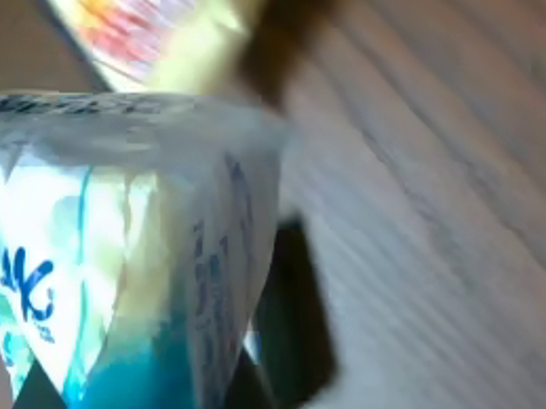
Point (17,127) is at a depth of 8.4 cm.
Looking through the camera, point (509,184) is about 20.9 cm away.
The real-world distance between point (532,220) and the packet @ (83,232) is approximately 16.5 cm.
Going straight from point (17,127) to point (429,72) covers 15.5 cm.
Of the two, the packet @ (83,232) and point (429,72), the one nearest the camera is the packet @ (83,232).
